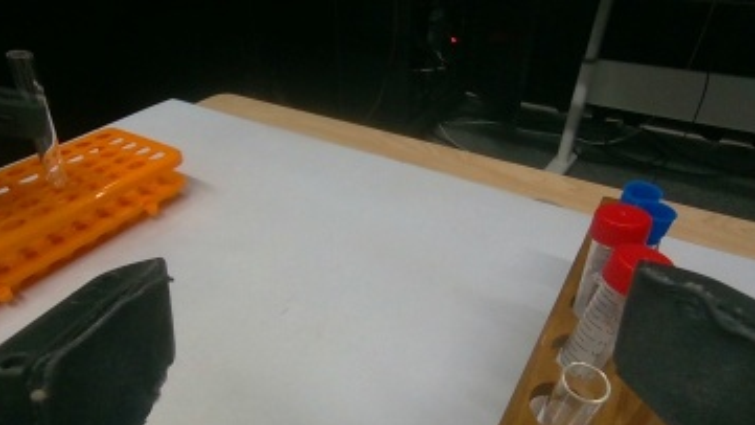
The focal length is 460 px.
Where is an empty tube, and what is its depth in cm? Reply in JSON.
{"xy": [572, 403], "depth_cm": 14.8}
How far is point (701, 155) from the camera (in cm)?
172.7
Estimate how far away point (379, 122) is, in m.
1.698
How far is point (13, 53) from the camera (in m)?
0.320
